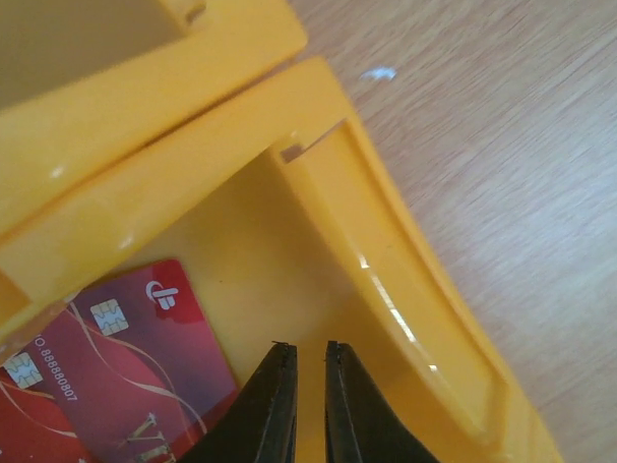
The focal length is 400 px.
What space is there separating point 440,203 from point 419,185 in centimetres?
1.0

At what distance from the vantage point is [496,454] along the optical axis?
10.3 cm

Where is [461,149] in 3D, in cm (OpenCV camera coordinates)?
(5.1, -2.7, 13.0)

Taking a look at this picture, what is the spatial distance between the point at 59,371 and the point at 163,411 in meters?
0.036

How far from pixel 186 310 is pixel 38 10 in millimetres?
97

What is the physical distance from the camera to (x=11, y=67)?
111 millimetres

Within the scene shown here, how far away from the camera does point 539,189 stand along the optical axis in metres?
0.137

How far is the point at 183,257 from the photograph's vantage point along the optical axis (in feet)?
0.424

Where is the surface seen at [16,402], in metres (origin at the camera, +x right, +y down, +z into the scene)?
(-0.096, 0.056, 0.131)

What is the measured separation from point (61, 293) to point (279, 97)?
0.166ft

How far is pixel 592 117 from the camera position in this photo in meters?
0.131

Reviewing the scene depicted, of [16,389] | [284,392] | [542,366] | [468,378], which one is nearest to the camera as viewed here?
[284,392]

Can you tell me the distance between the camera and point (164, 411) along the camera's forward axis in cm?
13.9

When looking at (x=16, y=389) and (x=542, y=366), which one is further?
(x=542, y=366)

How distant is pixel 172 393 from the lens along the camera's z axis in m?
0.138

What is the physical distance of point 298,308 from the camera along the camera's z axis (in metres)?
0.139

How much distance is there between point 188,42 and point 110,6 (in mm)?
61

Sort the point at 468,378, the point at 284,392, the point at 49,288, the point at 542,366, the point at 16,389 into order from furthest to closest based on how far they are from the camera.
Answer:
the point at 542,366
the point at 16,389
the point at 468,378
the point at 284,392
the point at 49,288

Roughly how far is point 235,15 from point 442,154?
0.271 ft

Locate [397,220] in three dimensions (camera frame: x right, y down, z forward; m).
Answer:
(0.022, -0.003, 0.097)

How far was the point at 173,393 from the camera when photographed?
0.138 meters

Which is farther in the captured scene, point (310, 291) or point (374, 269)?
point (310, 291)

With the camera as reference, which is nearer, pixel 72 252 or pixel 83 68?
pixel 72 252
